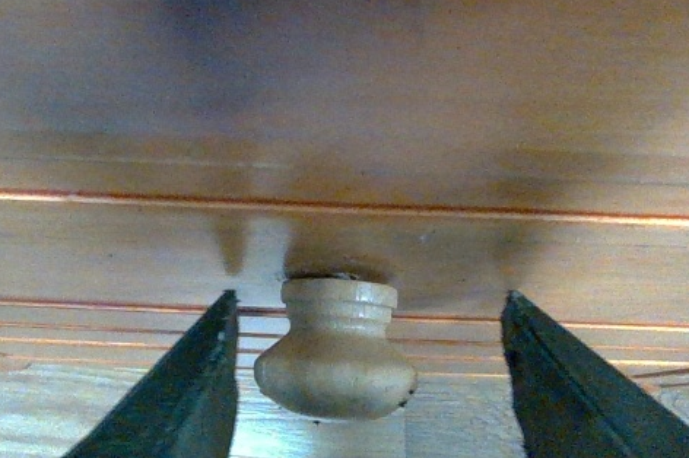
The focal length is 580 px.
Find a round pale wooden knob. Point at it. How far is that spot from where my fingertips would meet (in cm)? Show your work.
Where the fingertips would meet: at (358, 303), depth ≈ 10.0 cm
Round pale wooden knob: at (335, 349), depth ≈ 8.7 cm
Forward = object depth − fingertip depth = 8.7 − 10.0 = -1.3 cm
Right of the fingertips ≈ -0.5 cm
Down from the fingertips ≈ 0.4 cm
Distance = √(forward² + right² + down²) = √((-1.3)² + (-0.5)² + 0.4²) = 1.4 cm
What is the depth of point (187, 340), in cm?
8.2
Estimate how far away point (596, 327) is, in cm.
12.6
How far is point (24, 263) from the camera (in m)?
0.092
